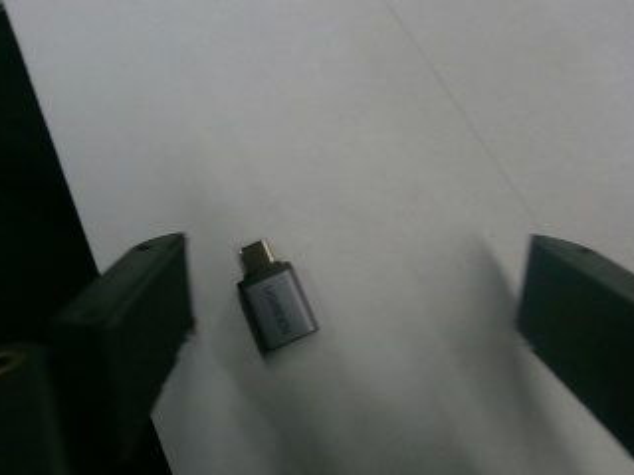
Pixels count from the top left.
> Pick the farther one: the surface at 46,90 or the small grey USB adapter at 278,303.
The surface at 46,90.
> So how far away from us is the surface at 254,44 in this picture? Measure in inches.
5.2 inches.
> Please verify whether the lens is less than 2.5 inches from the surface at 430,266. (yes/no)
No.
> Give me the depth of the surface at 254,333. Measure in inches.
4.3 inches.
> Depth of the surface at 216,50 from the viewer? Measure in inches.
5.2 inches.
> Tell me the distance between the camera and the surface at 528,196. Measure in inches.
4.5 inches.
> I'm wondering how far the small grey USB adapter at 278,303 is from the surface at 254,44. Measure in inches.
3.2 inches.
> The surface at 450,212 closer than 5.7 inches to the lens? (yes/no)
Yes.
